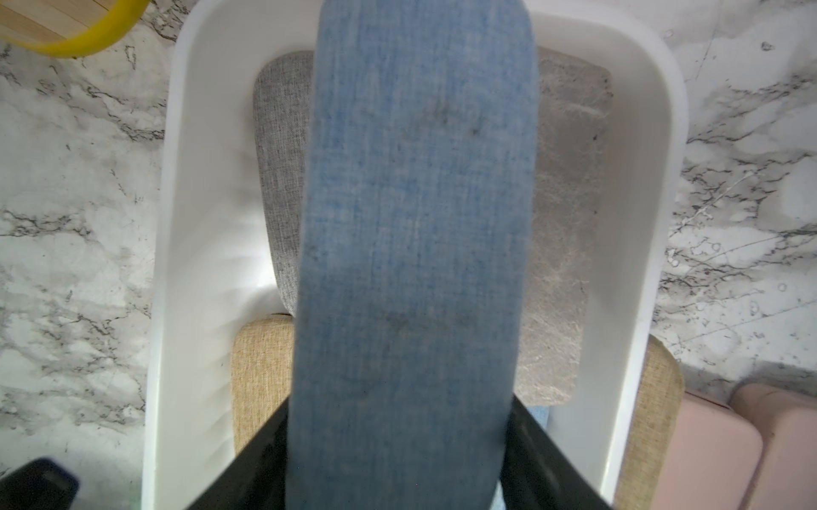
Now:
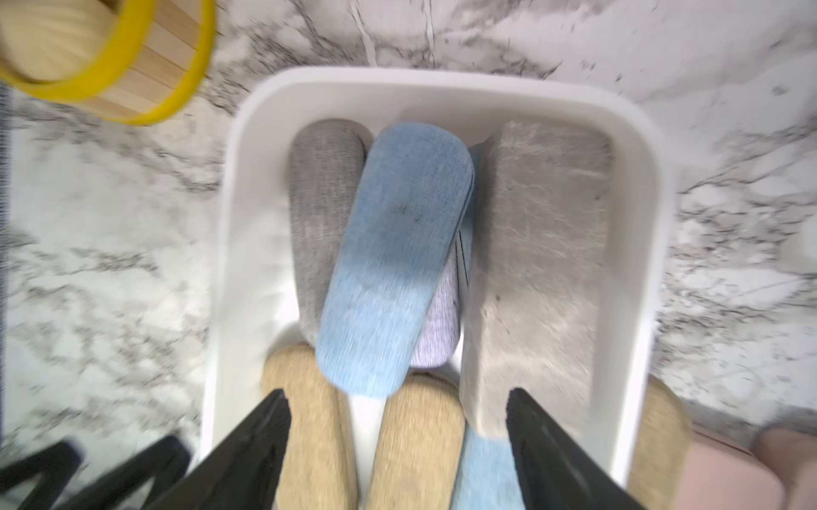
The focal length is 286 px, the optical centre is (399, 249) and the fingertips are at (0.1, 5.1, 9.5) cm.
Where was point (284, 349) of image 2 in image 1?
[259, 320]
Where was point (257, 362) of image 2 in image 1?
[216, 336]
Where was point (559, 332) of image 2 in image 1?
[551, 285]
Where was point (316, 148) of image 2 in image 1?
[285, 83]
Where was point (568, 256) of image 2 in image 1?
[562, 200]
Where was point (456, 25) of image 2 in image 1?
out of view
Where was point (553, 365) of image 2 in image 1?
[544, 321]
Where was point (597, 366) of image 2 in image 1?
[592, 321]
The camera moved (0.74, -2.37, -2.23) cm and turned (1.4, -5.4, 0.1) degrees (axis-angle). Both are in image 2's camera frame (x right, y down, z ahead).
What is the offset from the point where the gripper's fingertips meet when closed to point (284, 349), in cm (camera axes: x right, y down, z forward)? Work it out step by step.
Match in image 1: (259, 320)
Lens distortion: small, but non-square pixels can throw off triangulation
Depth by eye ≈ 22.4 cm
Right of the camera ≈ -9.0 cm
Down from the camera ≈ 7.4 cm
Offset = (right, down, depth) − fingertips = (-9.0, 7.4, 22.4) − (0.1, 5.1, 9.5) = (-9.1, 2.3, 12.9) cm
Between the fingers? no
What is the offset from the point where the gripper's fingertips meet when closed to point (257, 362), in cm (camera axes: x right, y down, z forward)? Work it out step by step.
Match in image 1: (216, 336)
Lens distortion: small, but non-square pixels can throw off triangulation
Depth by eye ≈ 21.4 cm
Right of the camera ≈ -10.6 cm
Down from the camera ≈ 7.9 cm
Offset = (right, down, depth) − fingertips = (-10.6, 7.9, 21.4) − (0.1, 5.1, 9.5) = (-10.7, 2.8, 11.9) cm
Between the fingers? no
